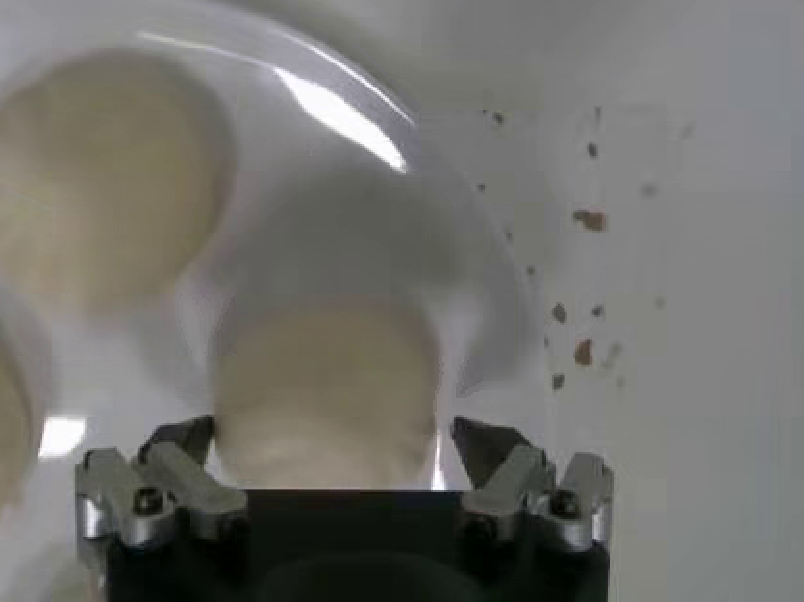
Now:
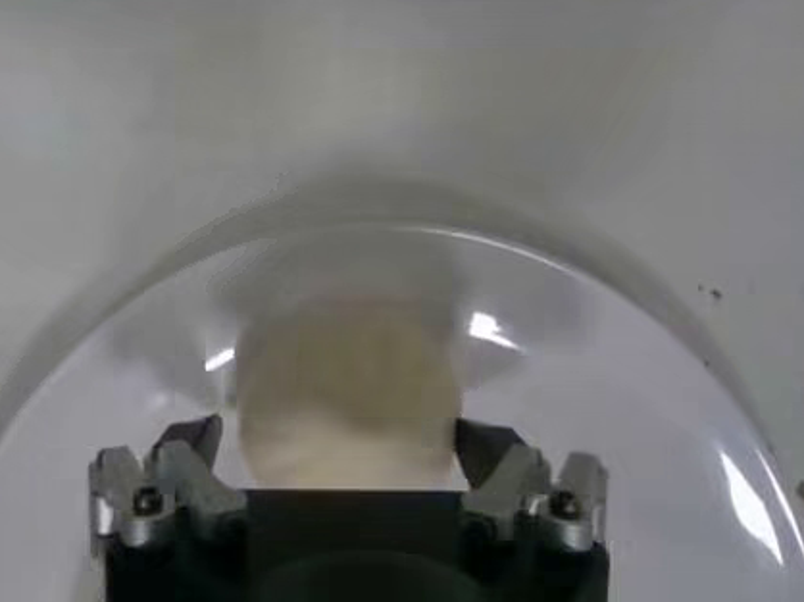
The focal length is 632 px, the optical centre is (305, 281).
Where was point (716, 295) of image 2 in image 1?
[498, 120]
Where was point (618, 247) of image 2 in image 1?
[407, 62]
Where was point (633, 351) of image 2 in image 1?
[404, 158]
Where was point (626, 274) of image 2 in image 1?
[412, 90]
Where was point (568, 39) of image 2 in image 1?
out of view
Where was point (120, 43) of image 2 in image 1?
out of view
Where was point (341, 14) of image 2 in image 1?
out of view
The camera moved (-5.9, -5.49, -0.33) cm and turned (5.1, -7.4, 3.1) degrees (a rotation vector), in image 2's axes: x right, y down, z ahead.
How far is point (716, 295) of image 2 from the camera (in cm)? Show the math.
Same point in image 1: (498, 120)
Lens distortion: small
With the camera's turn undone = (498, 120) rotated by (-5.1, 7.4, -3.1) degrees = (579, 160)
Shift in x = 579 - 716 = -137 px
Pixels from centre = 579 - 305 = 274 px
Depth = (focal length * move right - pixels from centre * move ahead) / shift = (632 * (-5.9) - 274 * (-0.33)) / (-137) = (-3728.8 - (-90.42)) / (-137) = -3638.38 / (-137) = 26.6 cm
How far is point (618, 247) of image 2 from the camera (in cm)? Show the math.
Same point in image 1: (407, 62)
Lens distortion: small
With the camera's turn undone = (407, 62) rotated by (-5.1, 7.4, -3.1) degrees = (478, 111)
Shift in x = 478 - 618 = -140 px
Pixels from centre = 478 - 305 = 173 px
Depth = (focal length * move right - pixels from centre * move ahead) / shift = (632 * (-5.9) - 173 * (-0.33)) / (-140) = (-3728.8 - (-57.09)) / (-140) = -3671.71 / (-140) = 26.2 cm
